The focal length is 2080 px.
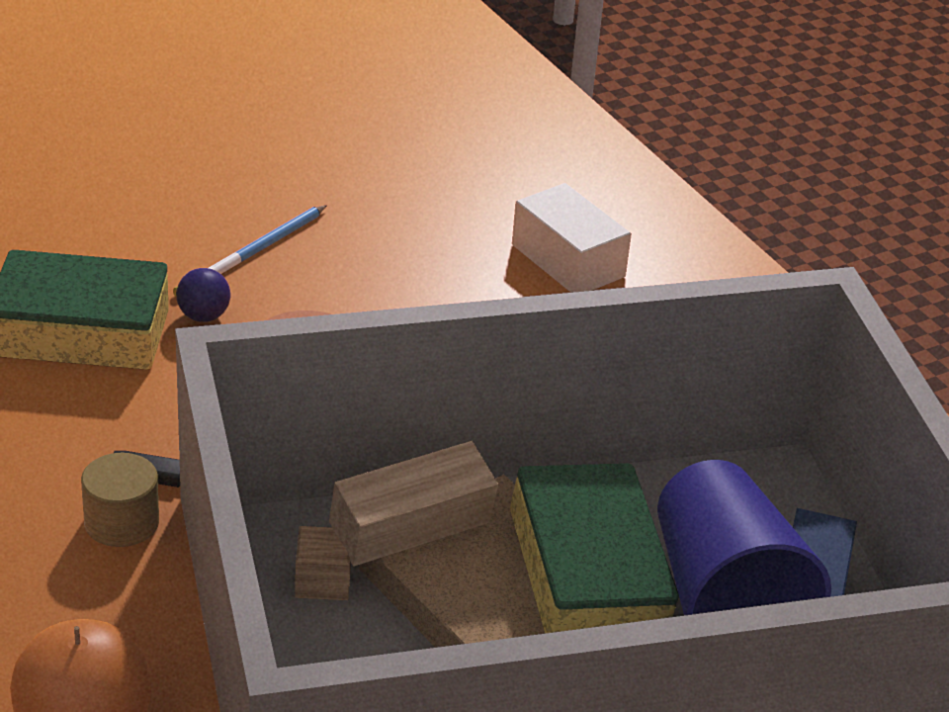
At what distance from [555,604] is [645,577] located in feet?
0.17

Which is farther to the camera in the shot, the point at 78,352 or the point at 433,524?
the point at 78,352

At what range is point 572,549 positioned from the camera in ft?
3.47

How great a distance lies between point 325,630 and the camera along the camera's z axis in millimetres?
1084

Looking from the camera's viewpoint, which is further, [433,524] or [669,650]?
[433,524]

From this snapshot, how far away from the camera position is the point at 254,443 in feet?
3.70

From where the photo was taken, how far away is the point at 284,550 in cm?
112.9

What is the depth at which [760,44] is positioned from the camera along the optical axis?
283.2 cm

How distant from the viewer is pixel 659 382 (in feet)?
3.84

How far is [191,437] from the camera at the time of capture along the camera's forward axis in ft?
3.46

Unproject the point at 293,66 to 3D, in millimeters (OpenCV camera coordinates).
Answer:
(-134, -213, 1536)

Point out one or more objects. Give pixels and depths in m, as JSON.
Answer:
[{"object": "box", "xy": [570, 238], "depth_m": 1.321}, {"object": "sponge", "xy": [82, 309], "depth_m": 1.231}]

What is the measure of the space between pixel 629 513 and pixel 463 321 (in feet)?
0.44

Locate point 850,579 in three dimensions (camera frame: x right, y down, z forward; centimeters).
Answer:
(20.6, 12.2, 113.9)

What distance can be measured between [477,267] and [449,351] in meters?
0.24

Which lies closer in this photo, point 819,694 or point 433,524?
point 819,694

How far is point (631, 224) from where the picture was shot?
4.597ft

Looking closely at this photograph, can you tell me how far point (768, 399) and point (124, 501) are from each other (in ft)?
1.22
